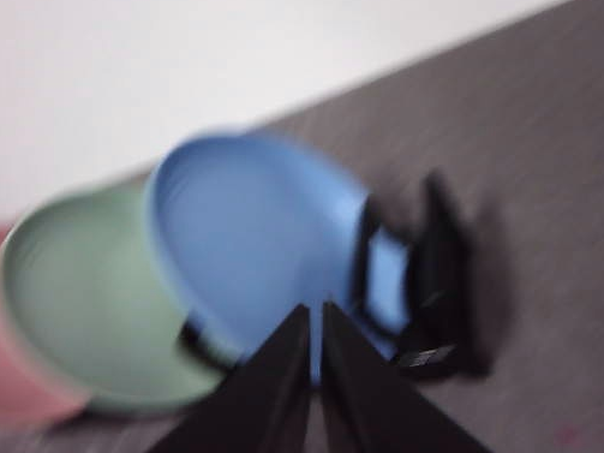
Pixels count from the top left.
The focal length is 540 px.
Prompt: How far should the hand move laterally to line up with the blue plate near x=253, y=216? In centimetres, please. Roughly is fine. Use signs: + is right.
Response: -4

Prompt: Is the green plate near x=85, y=307 left or right of the gripper, and by how much? In centimetres, please. Roughly is fine. Count right as positive.
Response: -17

Prompt: would 30 cm of forward travel leave the gripper short of the blue plate near x=253, y=216
Response: No.

Prompt: Going 10 cm along the direction the fingers point: short of the green plate near x=85, y=307 still?
Response: Yes.

